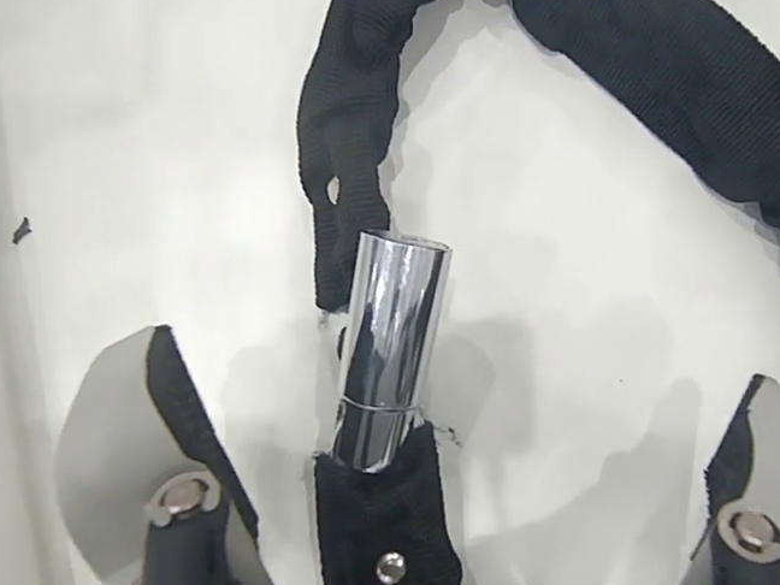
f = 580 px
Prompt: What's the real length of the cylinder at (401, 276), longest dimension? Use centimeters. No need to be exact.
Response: 5

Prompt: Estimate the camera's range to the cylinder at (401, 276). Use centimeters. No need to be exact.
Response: 11

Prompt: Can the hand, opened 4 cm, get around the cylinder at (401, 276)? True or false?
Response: true

